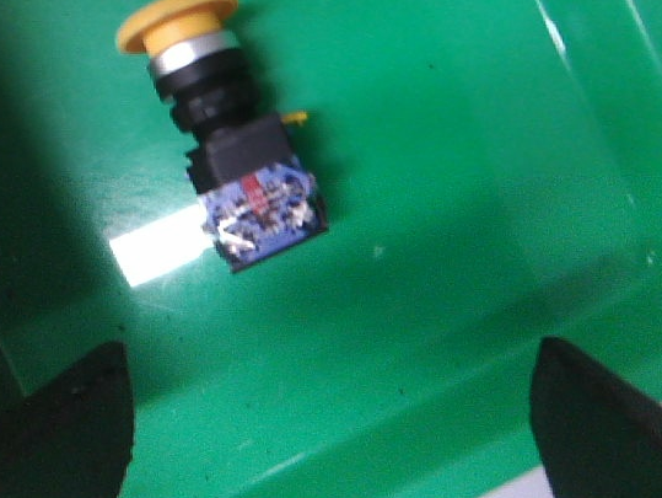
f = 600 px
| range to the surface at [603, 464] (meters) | 0.088 |
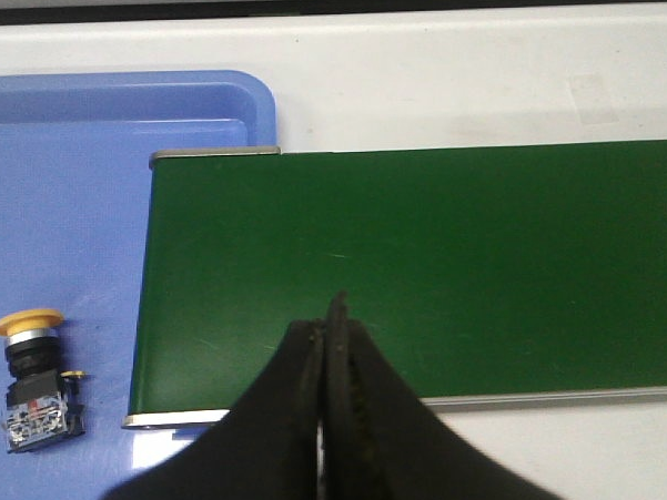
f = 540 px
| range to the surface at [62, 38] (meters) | 0.450 |
